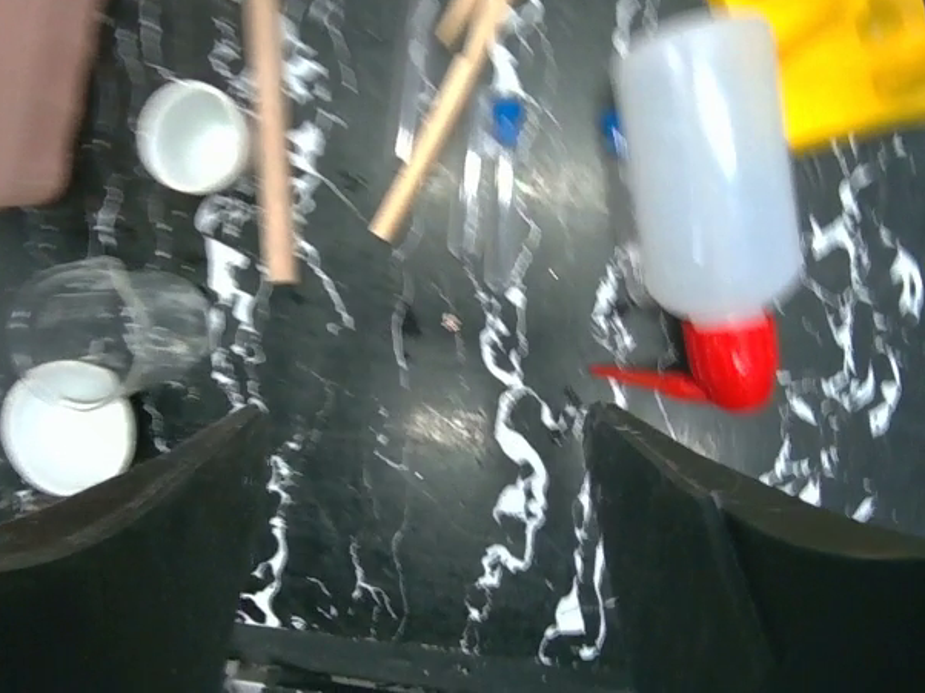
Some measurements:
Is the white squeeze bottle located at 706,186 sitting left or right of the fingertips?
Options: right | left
right

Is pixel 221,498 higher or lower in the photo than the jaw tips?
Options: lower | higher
lower

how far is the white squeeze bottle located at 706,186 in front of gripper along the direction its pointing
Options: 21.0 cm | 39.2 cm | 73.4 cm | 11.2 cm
11.2 cm

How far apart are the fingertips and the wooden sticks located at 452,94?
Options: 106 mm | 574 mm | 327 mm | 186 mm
186 mm

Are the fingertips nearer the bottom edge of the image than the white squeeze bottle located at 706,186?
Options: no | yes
yes

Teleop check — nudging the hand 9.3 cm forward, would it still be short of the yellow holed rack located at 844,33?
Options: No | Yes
Yes

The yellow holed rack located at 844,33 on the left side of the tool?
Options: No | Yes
No

